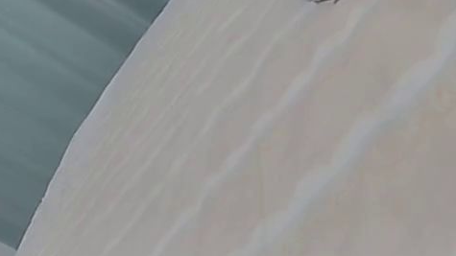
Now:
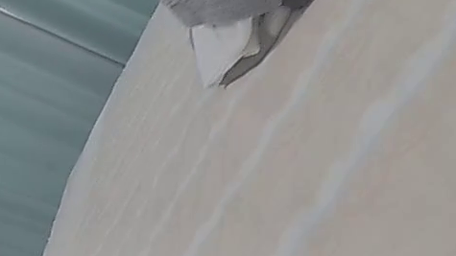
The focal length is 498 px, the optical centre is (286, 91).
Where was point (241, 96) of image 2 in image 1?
[371, 4]
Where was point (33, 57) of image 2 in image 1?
[53, 7]
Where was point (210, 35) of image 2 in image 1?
out of view
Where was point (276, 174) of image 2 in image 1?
out of view
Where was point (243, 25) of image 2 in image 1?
out of view
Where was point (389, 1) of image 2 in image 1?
out of view
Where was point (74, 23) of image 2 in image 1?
out of view
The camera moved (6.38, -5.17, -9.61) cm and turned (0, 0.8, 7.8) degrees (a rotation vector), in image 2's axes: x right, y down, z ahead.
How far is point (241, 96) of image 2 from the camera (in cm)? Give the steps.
Same point in image 1: (371, 4)
Lens distortion: small
Corrected for the turn = (371, 4) rotated by (0, -0.8, -7.8) degrees = (351, -6)
Disparity in x = 351 − 241 = 110 px
Pixels from centre = 351 − 286 = 65 px
Depth = (focal length × move right − pixels from centre × move ahead) / disparity = (498 × 6.38 − 65 × (-9.61)) / 110 = (3177.24 − (-624.65)) / 110 = 3801.89 / 110 = 34.6 cm
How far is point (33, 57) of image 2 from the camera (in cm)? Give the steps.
Same point in image 1: (53, 7)
Lens distortion: too large to triangulate
Estimated depth ≈ 173.5 cm
